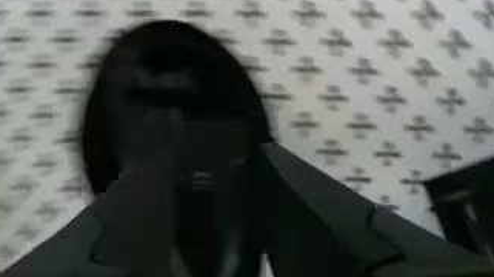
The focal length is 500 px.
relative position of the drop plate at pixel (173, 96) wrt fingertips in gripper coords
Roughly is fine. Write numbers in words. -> One centimetre to the left, then zero centimetres up, then three centimetres forward
